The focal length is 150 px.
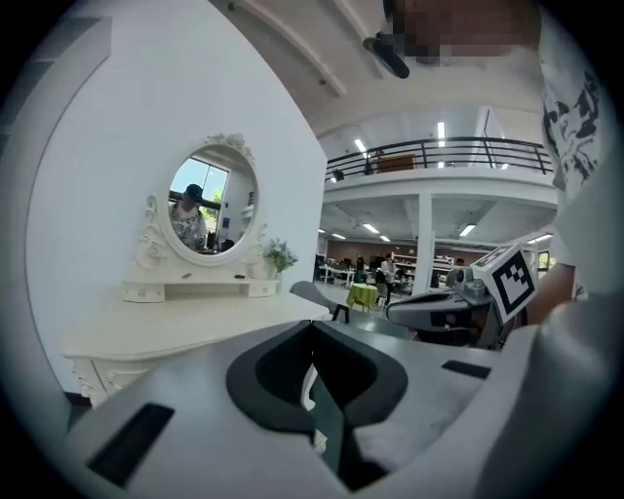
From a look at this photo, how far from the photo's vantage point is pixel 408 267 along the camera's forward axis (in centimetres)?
486.8

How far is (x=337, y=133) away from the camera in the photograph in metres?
3.785

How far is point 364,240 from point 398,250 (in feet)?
4.602

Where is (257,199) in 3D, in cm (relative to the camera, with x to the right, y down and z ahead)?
(-31.4, -29.9, 80.2)

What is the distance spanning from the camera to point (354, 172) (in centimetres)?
304.5

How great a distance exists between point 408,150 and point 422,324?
140.24 inches

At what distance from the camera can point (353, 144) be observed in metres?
4.117

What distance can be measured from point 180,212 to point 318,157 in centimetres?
118.7

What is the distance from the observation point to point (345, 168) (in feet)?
11.074

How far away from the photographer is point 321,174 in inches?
50.92

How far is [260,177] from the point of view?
79.8cm

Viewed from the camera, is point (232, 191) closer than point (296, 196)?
Yes

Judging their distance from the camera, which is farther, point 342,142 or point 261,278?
point 342,142

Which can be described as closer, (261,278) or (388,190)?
(261,278)

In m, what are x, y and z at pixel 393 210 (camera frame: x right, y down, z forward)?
(1.992, -0.995, 3.277)

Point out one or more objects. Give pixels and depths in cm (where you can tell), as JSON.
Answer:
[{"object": "white pillar", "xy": [424, 239], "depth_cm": 202.6}, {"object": "black railing", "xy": [439, 149]}]

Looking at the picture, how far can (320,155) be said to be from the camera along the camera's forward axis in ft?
4.107

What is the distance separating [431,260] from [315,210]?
2100 mm
